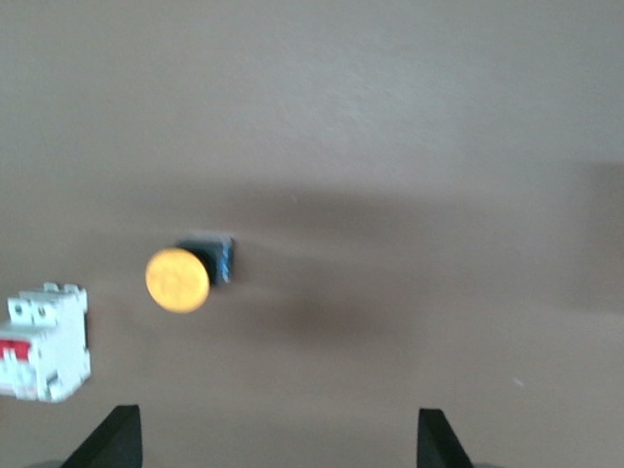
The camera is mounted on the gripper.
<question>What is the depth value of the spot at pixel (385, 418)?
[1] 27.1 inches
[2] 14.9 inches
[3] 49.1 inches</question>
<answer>[2]</answer>
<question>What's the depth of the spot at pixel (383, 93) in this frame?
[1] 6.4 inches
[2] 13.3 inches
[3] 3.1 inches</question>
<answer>[2]</answer>
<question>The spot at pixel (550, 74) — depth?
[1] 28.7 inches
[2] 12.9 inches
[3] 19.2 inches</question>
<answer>[2]</answer>
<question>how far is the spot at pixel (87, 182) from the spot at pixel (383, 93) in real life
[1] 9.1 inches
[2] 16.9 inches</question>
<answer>[1]</answer>
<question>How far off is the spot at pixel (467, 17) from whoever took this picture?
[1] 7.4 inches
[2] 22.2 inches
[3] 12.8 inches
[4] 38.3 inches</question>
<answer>[3]</answer>
